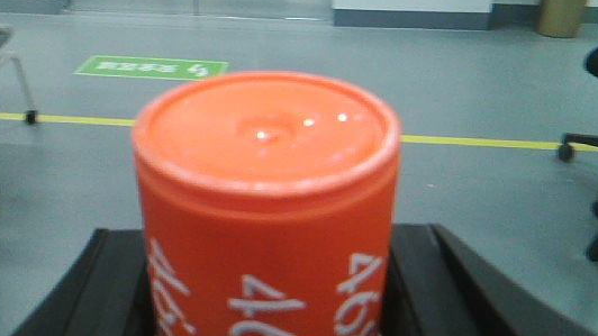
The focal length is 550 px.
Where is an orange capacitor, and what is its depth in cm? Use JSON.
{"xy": [266, 230], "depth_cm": 7.6}
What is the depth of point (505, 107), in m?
2.479
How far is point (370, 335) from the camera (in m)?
0.093
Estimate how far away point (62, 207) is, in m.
1.808
